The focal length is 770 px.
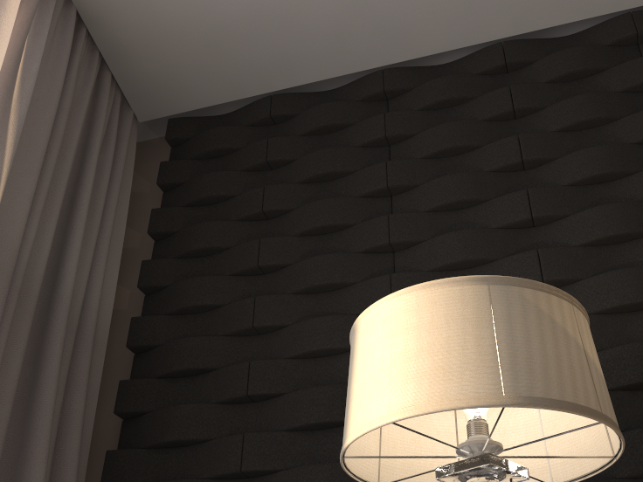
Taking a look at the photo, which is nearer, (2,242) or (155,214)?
(2,242)

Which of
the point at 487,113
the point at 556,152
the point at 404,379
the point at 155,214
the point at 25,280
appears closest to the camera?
the point at 404,379

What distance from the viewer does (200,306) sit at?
2.27 m

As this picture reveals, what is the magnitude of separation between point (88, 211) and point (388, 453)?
1.35 m

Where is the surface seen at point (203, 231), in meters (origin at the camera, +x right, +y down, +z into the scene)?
(-0.37, -0.03, 2.41)

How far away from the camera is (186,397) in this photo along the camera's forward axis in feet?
7.07

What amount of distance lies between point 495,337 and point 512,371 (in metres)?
0.06

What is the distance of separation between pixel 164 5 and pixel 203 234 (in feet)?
2.33

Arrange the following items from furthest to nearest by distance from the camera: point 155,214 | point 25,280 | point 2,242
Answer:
1. point 155,214
2. point 25,280
3. point 2,242

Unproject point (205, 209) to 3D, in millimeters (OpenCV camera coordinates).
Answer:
(-373, -104, 2515)

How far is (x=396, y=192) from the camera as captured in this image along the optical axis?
228 cm

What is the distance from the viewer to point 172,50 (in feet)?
8.24

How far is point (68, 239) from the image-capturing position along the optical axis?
2.19 meters

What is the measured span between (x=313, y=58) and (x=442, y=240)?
0.82 metres

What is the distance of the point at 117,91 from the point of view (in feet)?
8.80

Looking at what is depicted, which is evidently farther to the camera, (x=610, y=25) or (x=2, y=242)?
(x=610, y=25)

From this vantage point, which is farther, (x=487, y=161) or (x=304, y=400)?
(x=487, y=161)

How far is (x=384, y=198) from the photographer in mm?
2294

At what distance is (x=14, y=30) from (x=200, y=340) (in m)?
0.97

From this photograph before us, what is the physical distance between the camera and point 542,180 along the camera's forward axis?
2.13 m

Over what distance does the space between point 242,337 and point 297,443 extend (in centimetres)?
37

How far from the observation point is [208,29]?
2434 mm

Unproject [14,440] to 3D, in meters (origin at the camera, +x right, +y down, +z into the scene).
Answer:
(-0.72, 0.47, 1.88)
